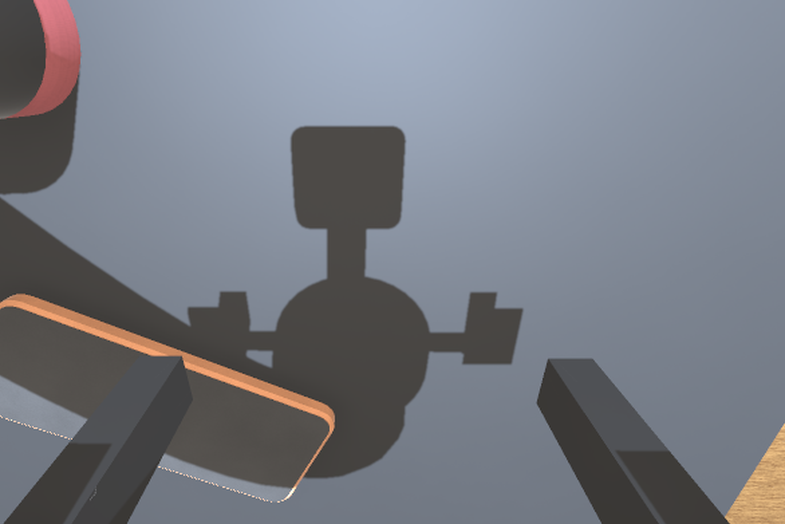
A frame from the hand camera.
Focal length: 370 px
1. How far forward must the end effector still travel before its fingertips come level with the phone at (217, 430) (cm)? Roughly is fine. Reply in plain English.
About 5cm, forward only.
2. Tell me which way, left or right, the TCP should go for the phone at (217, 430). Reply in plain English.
Going by the photo, left.
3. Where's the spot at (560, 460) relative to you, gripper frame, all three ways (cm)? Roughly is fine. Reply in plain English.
Move 11cm right, 11cm down and 6cm forward.
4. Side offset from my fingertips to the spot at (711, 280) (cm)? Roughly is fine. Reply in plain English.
Looks like 14cm right.
